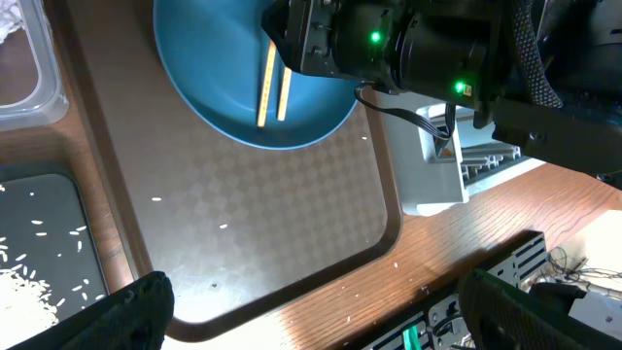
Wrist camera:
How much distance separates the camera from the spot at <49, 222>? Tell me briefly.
Roughly 0.251 meters.

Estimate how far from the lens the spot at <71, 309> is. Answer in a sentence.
I'd say 0.258 meters.

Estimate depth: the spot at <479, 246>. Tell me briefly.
Depth: 0.498 meters.

